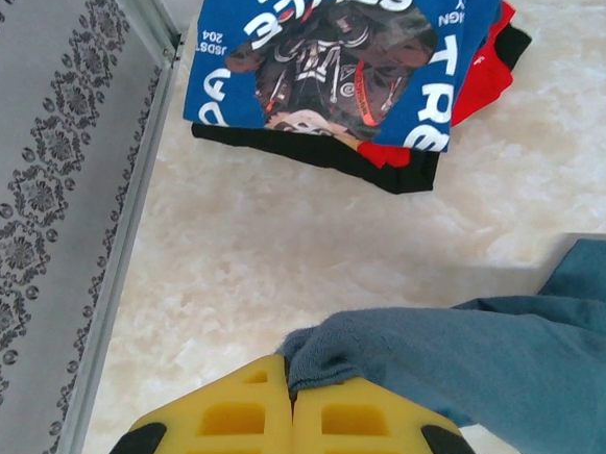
Tell me if the point at (x=320, y=293) is beyond 8 inches from the camera. Return a boolean.
true
Let me check the distance from the point at (x=38, y=225) to the point at (x=389, y=101). Use inches. A rough figure will do.
14 inches
What is the distance between the camera and the point at (x=539, y=230)? Use inches. A rough figure will do.
14 inches
Camera distance of the point at (x=67, y=292)? Use inches. A rough figure will do.
17 inches
What's the camera's distance to the point at (x=468, y=191)? Use inches. A rough figure will do.
15 inches
Given the point at (x=38, y=225) and the point at (x=153, y=158), return the one farther from the camera.
the point at (x=153, y=158)
Taking depth into account, what's the distance between the point at (x=539, y=230) and the point at (x=153, y=158)? Use inches. A rough figure will do.
16 inches
